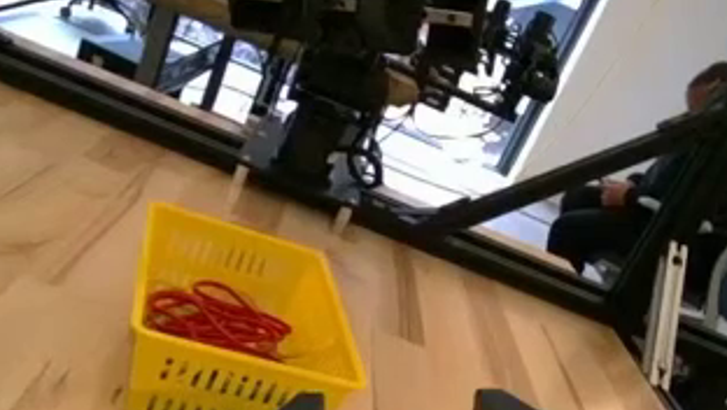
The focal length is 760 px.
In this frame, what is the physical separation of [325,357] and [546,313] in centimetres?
40.8

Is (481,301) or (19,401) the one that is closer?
(19,401)

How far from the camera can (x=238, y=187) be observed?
0.717 m

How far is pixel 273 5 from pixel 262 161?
19.0 centimetres

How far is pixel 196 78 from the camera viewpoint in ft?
9.077

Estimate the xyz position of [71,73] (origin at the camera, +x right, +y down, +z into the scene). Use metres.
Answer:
(-0.298, -0.133, 0.778)

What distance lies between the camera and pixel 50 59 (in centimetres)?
79.0

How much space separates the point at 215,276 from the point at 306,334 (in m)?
0.074

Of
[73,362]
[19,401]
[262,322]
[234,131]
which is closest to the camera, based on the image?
[19,401]

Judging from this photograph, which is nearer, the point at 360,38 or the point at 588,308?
the point at 360,38

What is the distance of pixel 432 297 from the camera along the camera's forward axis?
0.663 m

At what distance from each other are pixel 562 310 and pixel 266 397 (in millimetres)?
503

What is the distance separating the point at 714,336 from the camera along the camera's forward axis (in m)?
0.839

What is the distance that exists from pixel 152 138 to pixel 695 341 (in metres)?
0.602

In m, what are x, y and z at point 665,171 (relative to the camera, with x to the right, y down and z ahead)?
(0.310, -0.033, 0.795)

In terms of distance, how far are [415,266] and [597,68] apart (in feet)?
11.775

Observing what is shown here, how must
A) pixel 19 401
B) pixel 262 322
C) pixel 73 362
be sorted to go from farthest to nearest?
pixel 262 322 > pixel 73 362 > pixel 19 401

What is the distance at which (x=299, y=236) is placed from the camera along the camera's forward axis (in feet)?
2.179

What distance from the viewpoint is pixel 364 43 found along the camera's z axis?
1.882 ft

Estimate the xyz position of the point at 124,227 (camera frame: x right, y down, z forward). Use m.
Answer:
(-0.173, 0.017, 0.541)

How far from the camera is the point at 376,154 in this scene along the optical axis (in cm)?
76.8

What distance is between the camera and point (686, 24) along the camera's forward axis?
392.0cm

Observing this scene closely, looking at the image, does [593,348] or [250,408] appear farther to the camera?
[593,348]
